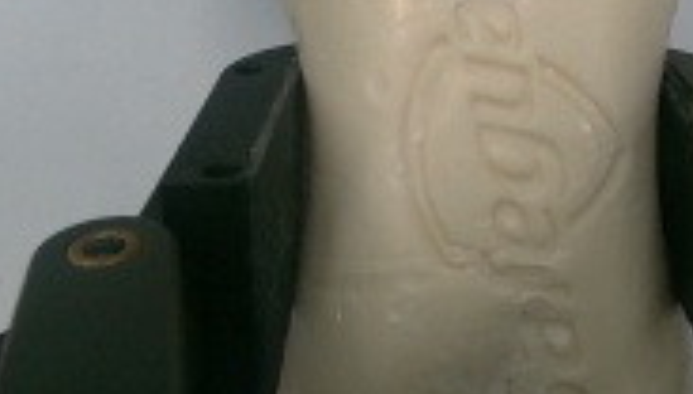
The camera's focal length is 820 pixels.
**Estimate how far point (x=266, y=198) lies from point (x=630, y=308) in the physical scene. Give it in cm.**
4.2 centimeters

**Please report the distance between the lens and point (x=463, y=210). Give it in cm.**
Estimated at 8.9 centimeters.

**Camera-to-point (x=619, y=134) range in cm?**
Estimated at 9.0 centimeters.

**distance camera point (x=550, y=251)
Give it in cm.**
Maybe 8.8 centimeters.

**If I'm looking through this camera, how far away is point (x=630, y=308) in cm?**
9.0 centimeters, roughly.

**For the log: distance between point (x=373, y=210) and point (x=619, y=134) in cm?**
Looks like 2.9 centimeters.

**How far is point (x=266, y=198) from where the picture was taken in cm?**
I'd estimate 8.3 centimeters.

**the depth at point (x=373, y=210) in cm?**
Roughly 9.1 centimeters.

